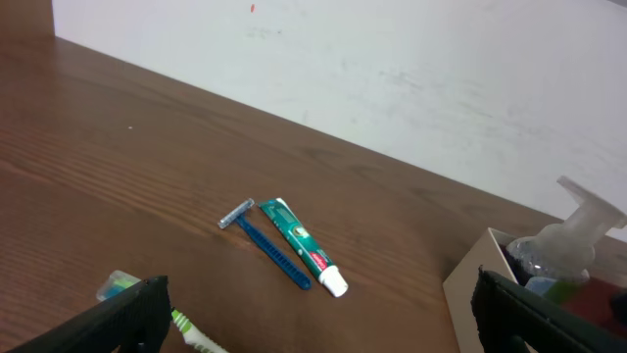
> Q: lateral offset of the toothpaste tube at (312,254) from the end effector's fingertips. (Unit: metres)
Left by 0.004 m
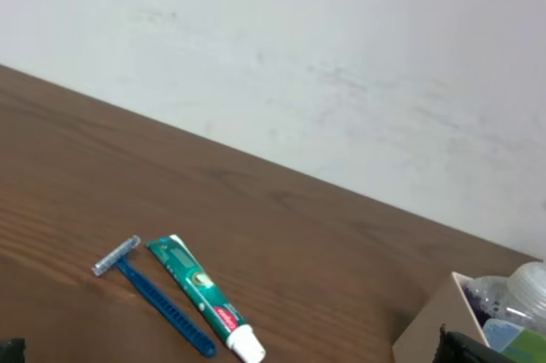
> Q: lateral offset of the toothpaste tube at (174,256) from the end effector's fingertips.
A) right by 0.042 m
B) left by 0.042 m
B) left by 0.042 m
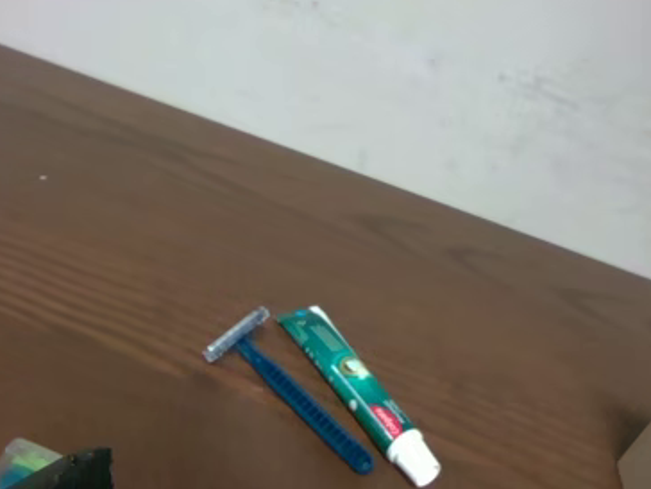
> Q: lateral offset of the toothpaste tube at (315,335) from the end effector's fingertips.
A) left by 0.042 m
B) right by 0.042 m
A) left by 0.042 m
